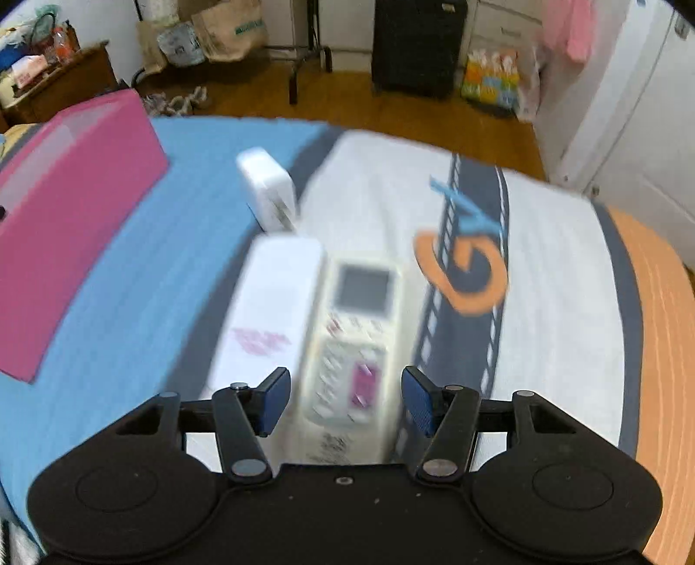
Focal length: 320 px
In this photo, does the adapter @ x=266, y=191 lie less than 100 mm from the point the shot was taken from?

No

The spot at x=294, y=44 is it farther from camera than the bedspread @ x=555, y=304?

Yes

Taking depth into account, what's the distance between the bedspread @ x=555, y=304 and the adapter @ x=266, y=191? Reply in plain English.

The actual distance between the bedspread @ x=555, y=304 and the adapter @ x=266, y=191 is close to 248 mm.

What's the spatial distance between the white case @ x=272, y=313 and the spot at x=576, y=190? Reply in plain English.

The actual distance between the white case @ x=272, y=313 and the spot at x=576, y=190 is close to 1247 mm.

Could you estimate how far the spot at x=576, y=190 is from the camera? Reply in plain English.

The camera depth at the spot at x=576, y=190 is 942 mm.

Looking at this photo, is the spot at x=226, y=152 farther from the camera than the white case @ x=272, y=313?

Yes

Straight-line distance, the spot at x=453, y=211 to the spot at x=226, y=152? Reply in plain English.

Taking depth into account, the spot at x=453, y=211 and the spot at x=226, y=152 are 258 mm apart.

Estimate the distance that separates the spot at x=336, y=42 and the spot at x=531, y=149. Reply in plain English.

The spot at x=336, y=42 and the spot at x=531, y=149 are 1012 mm apart.

